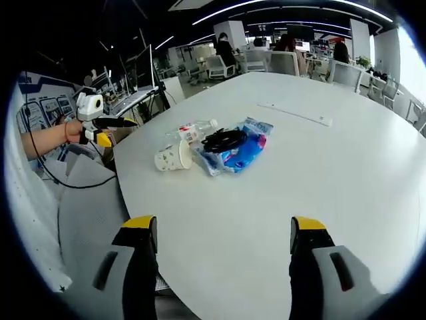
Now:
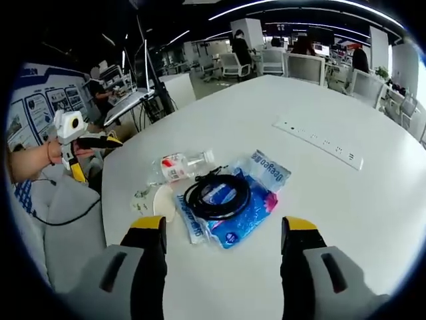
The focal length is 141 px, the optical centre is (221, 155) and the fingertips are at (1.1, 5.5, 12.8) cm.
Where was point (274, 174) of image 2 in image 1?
[261, 129]
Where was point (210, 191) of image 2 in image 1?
[219, 141]
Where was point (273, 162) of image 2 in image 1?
[260, 122]
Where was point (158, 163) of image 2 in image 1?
[173, 132]
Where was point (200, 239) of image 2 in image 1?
[216, 171]
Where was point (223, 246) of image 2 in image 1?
[234, 170]
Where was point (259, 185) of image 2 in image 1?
[252, 132]
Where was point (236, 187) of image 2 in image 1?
[237, 137]
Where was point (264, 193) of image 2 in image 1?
[256, 137]
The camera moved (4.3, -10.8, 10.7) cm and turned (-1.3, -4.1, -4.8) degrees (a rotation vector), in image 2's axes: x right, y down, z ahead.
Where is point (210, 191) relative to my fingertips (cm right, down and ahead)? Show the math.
Match in image 1: (219, 141)
Lens distortion: small
With the camera's turn undone = (219, 141) rotated by (1.3, 4.1, 4.8) degrees = (230, 138)
Shift in y = 138 - 191 = -53 px
Pixels from centre = 138 - 155 = -17 px
Depth = (focal length * move down - pixels from centre * move ahead) / shift = (141 * (-10.8) - (-17) * 10.7) / (-53) = (-1522.8 - (-181.9)) / (-53) = -1340.9 / (-53) = 25.3 cm
Right of the camera: about -1.9 cm
Down from the camera: about 6.6 cm
From the fingertips = (right, down, depth) - fingertips = (-1.9, 6.6, 25.3) - (1.1, 5.5, 12.8) = (-3.0, 1.1, 12.5) cm
Is that point where the fingertips would close? no
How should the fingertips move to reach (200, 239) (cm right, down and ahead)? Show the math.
Match in image 1: (216, 171)
Lens distortion: too large to triangulate
Depth by eye: about 20.1 cm
Right of the camera: about -3.4 cm
Down from the camera: about 14.0 cm
From the fingertips = (right, down, depth) - fingertips = (-3.4, 14.0, 20.1) - (1.1, 5.5, 12.8) = (-4.5, 8.5, 7.3) cm
Is that point where the fingertips would close? no
